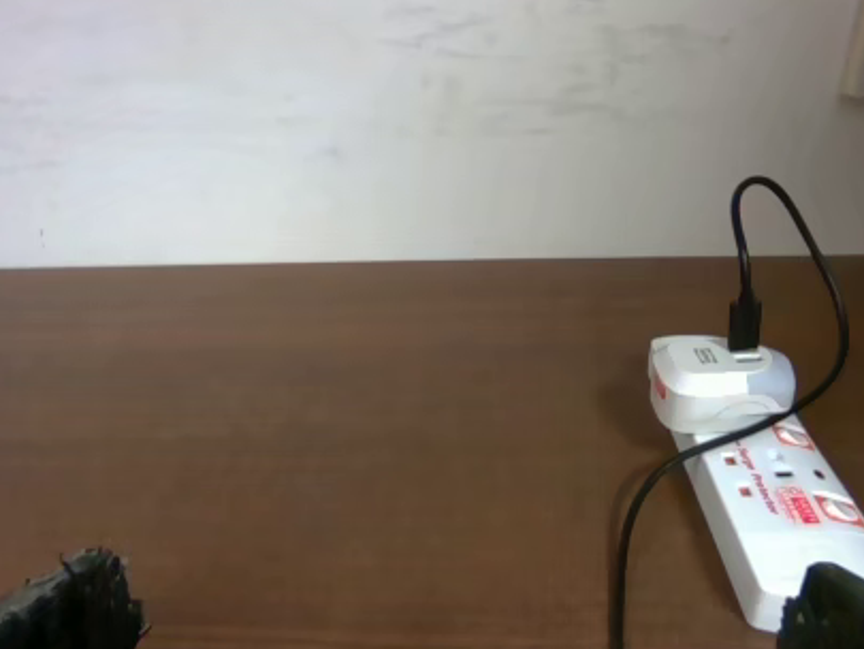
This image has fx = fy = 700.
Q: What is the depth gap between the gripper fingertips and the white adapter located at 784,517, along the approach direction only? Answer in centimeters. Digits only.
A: 17.4
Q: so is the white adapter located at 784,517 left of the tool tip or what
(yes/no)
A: No
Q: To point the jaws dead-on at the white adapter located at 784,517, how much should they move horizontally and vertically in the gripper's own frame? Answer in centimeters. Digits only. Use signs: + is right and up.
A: 13.9, -12.8
